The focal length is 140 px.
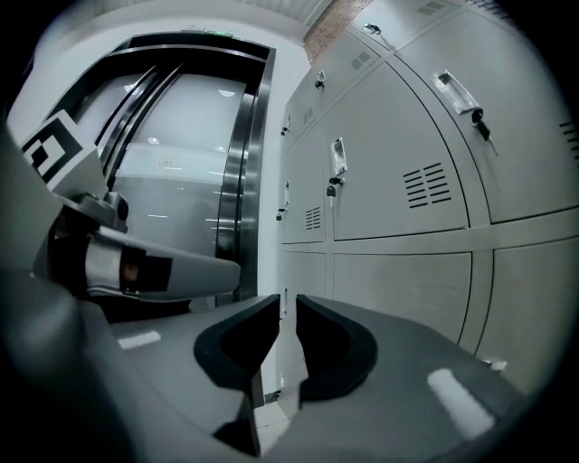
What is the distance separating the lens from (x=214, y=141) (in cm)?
71.6

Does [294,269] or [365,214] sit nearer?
[365,214]

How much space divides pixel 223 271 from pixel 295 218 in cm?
40.2

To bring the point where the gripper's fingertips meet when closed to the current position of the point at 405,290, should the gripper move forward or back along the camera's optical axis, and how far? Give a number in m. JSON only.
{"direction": "forward", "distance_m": 0.053}

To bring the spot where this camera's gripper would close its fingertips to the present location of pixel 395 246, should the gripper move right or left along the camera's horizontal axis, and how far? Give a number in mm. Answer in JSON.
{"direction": "right", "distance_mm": 177}

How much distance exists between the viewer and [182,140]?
0.621 meters

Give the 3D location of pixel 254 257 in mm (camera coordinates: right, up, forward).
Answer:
(-140, -112, 539)

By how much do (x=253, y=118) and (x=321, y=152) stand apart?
550 mm

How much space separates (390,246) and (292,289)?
0.356m

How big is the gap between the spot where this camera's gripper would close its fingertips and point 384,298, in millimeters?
197

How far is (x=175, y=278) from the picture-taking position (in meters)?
0.064

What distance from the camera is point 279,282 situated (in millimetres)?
554

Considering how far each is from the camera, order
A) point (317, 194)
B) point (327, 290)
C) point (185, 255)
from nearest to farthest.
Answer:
point (185, 255) → point (327, 290) → point (317, 194)

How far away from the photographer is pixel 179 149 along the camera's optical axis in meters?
0.612

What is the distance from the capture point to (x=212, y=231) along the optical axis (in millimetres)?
661

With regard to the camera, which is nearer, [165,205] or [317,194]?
[317,194]

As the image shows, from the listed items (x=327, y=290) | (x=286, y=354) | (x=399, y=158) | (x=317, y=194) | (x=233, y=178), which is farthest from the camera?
(x=233, y=178)

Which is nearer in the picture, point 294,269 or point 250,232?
point 294,269

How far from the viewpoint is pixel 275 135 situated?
2.201 ft

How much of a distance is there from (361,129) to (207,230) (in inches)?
29.49

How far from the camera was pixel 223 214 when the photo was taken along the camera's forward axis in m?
0.692

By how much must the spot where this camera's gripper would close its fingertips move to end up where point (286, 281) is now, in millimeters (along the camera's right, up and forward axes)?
(-4, -145, 394)

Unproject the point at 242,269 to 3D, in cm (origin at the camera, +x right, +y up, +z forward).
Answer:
(-18.4, -15.4, 50.7)

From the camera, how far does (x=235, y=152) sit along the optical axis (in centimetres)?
76.4

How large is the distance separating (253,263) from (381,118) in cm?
59.2

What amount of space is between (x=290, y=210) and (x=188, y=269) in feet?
1.508

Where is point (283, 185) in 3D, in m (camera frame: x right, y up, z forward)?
(-0.025, 0.198, 0.595)
